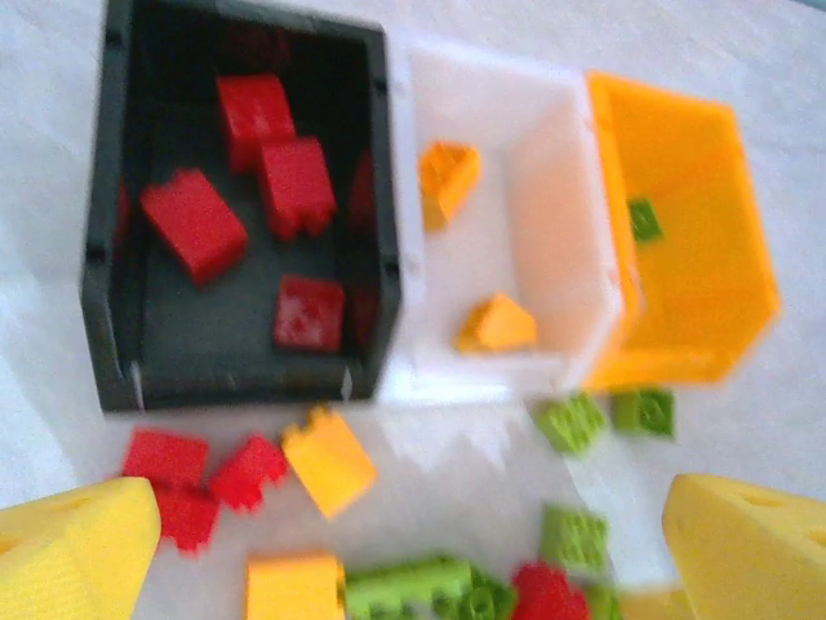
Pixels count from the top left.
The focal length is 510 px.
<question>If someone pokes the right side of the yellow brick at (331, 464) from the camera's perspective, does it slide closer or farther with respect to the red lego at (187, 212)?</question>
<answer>closer</answer>
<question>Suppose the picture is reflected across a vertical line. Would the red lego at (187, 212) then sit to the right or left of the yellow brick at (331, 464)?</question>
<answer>right</answer>
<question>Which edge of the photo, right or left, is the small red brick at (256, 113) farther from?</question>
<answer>right</answer>
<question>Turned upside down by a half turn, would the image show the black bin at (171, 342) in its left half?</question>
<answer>no</answer>
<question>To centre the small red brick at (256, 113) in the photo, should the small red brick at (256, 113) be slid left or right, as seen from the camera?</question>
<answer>right</answer>
